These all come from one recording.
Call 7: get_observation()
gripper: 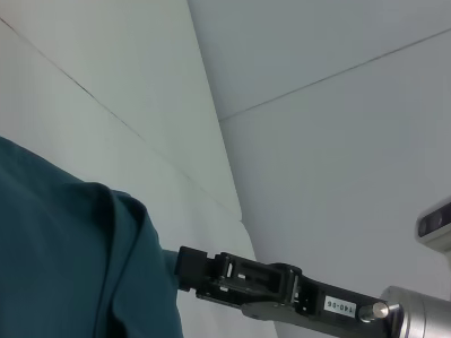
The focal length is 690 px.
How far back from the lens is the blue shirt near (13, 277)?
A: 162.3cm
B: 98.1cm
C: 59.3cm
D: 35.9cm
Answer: D: 35.9cm
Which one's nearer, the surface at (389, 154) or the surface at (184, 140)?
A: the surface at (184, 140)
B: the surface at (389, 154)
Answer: A: the surface at (184, 140)
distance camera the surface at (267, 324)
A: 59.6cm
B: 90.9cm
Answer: B: 90.9cm
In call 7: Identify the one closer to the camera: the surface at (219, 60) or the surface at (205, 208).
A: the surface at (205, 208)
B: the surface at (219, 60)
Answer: A: the surface at (205, 208)
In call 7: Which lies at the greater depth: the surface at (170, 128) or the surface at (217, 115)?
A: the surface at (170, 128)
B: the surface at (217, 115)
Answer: B: the surface at (217, 115)
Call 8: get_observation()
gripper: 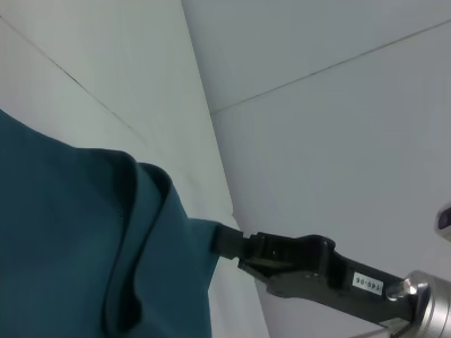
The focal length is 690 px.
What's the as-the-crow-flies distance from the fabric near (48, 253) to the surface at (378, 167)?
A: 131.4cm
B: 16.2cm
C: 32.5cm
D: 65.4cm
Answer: D: 65.4cm
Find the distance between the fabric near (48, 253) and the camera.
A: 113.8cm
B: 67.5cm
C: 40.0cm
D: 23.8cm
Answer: C: 40.0cm
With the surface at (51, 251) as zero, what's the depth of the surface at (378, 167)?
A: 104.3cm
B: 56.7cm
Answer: B: 56.7cm
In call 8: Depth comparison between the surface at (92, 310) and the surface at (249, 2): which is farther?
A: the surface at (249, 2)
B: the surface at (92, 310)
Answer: A: the surface at (249, 2)
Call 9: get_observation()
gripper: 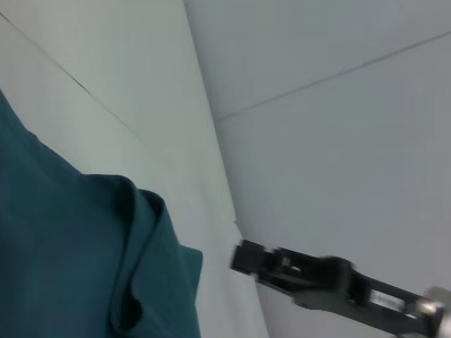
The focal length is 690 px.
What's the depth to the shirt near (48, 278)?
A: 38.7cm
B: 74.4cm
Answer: A: 38.7cm
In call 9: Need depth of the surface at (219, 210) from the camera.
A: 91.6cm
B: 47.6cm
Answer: A: 91.6cm
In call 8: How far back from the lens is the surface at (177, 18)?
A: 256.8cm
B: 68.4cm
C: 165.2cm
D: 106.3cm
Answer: D: 106.3cm
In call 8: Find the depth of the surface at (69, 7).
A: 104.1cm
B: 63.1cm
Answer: B: 63.1cm
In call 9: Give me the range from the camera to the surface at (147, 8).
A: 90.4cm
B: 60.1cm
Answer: A: 90.4cm
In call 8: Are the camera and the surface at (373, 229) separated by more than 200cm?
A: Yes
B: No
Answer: B: No
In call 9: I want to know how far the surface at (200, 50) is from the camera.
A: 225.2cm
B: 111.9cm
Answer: B: 111.9cm
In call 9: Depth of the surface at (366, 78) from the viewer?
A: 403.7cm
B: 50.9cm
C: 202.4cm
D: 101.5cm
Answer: D: 101.5cm
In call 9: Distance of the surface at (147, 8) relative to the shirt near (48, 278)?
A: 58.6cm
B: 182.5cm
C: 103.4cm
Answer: A: 58.6cm
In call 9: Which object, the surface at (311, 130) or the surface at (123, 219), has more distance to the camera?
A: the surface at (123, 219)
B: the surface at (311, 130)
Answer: B: the surface at (311, 130)
